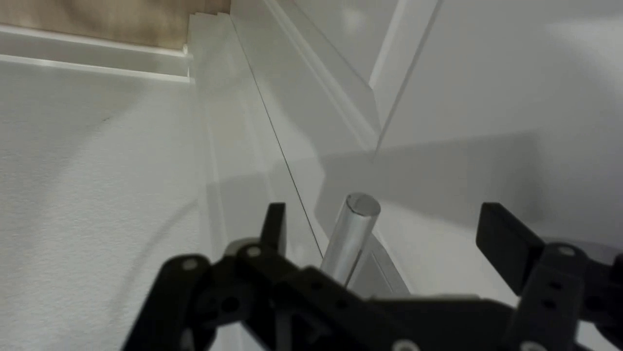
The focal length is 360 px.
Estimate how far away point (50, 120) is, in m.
0.65
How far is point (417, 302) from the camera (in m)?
0.09
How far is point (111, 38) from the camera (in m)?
0.95
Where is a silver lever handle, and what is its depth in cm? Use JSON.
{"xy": [350, 239], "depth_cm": 19.0}
